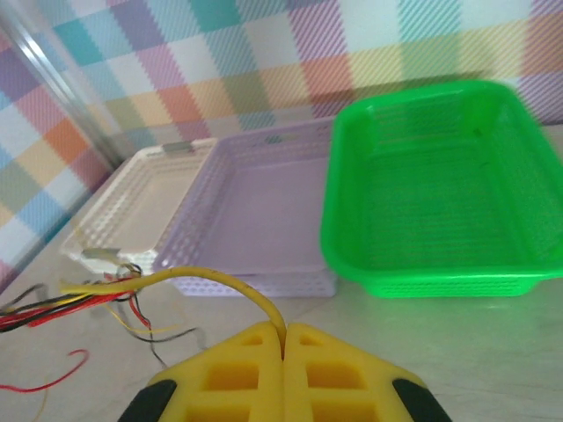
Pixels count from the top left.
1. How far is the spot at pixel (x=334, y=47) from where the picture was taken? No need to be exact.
about 597 mm
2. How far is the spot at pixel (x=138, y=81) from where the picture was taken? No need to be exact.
about 773 mm
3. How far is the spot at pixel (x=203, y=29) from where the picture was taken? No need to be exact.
about 642 mm
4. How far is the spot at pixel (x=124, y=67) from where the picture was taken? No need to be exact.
about 756 mm
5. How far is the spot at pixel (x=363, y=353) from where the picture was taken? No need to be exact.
about 74 mm
